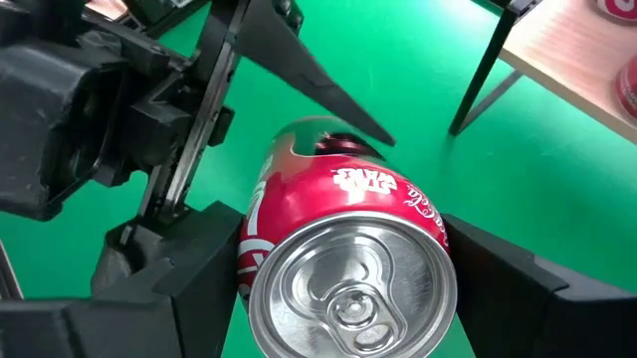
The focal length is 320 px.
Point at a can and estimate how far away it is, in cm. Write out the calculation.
Position in the image: (348, 291)
Edges: (240, 237), (446, 237)
Size in pixels = 446 − 240 = 206 px
Real size ≈ 5.6 cm
Distance from the camera = focal length × real size ÷ size in pixels = 320 × 5.6 ÷ 206 = 8.7 cm
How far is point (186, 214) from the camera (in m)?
0.169
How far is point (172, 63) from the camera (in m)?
0.139
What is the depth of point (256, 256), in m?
0.085
